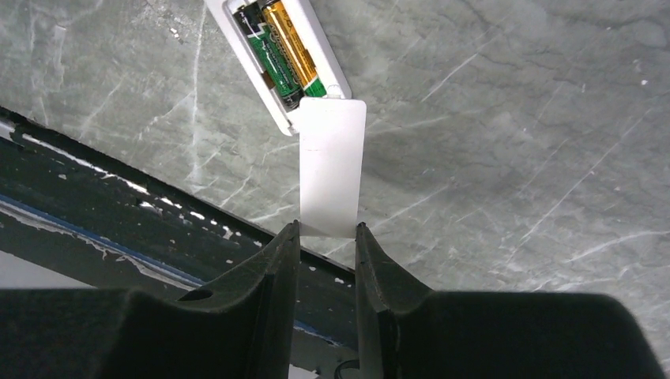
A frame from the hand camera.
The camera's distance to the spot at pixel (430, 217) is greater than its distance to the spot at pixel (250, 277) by 5 in.
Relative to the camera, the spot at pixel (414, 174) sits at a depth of 7 in.
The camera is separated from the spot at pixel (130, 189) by 9 in.
